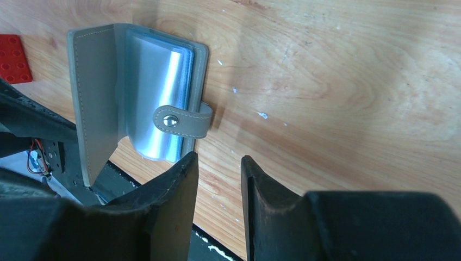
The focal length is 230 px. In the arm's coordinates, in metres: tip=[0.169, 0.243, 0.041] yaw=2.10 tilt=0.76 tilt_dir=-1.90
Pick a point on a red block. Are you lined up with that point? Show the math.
Red block: at (14, 70)
Where the gripper would land, going straight down: (240, 143)
Offset right in the picture ≈ -0.342 m
Offset up in the picture ≈ 0.043 m
Picture right, in the arm's axes = (cos(yaw), sin(yaw)) = (cos(2.10), sin(2.10)) = (-0.505, 0.863)
Picture up, in the arm's axes = (-sin(yaw), cos(yaw)) = (-0.863, -0.505)
Move = offset right × picture right + offset up × picture up = -0.342 × (-0.505, 0.863) + 0.043 × (-0.863, -0.505) = (0.136, -0.317) m
New position = tip + move = (0.169, 0.243) + (0.136, -0.317) = (0.305, -0.074) m
Distance to move = √(0.136² + (-0.317)²) = 0.345 m
Lined up (within 0.02 m)? 0.345 ≥ 0.02, so no
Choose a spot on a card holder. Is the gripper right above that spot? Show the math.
Card holder: at (136, 66)
Where the gripper would land, going straight down: (240, 143)
Offset right in the picture ≈ -0.078 m
Offset up in the picture ≈ 0.054 m
Picture right, in the arm's axes = (cos(yaw), sin(yaw)) = (cos(2.10), sin(2.10)) = (-0.505, 0.863)
Picture up, in the arm's axes = (-sin(yaw), cos(yaw)) = (-0.863, -0.505)
Move = offset right × picture right + offset up × picture up = -0.078 × (-0.505, 0.863) + 0.054 × (-0.863, -0.505) = (-0.007, -0.095) m
New position = tip + move = (0.169, 0.243) + (-0.007, -0.095) = (0.162, 0.148) m
Distance to move = √((-0.007)² + (-0.095)²) = 0.095 m
Lined up (within 0.02 m)? 0.095 ≥ 0.02, so no
